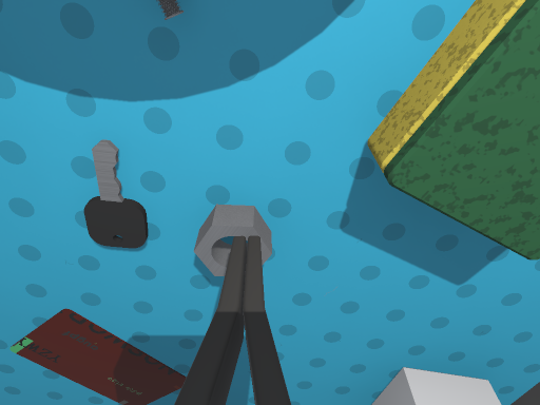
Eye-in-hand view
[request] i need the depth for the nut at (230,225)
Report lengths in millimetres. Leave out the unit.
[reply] 125
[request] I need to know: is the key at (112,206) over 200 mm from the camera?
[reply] Nope.
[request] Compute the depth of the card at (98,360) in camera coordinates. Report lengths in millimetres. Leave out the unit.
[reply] 193
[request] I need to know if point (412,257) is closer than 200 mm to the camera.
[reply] Yep.
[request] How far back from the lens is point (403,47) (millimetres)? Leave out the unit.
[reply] 104
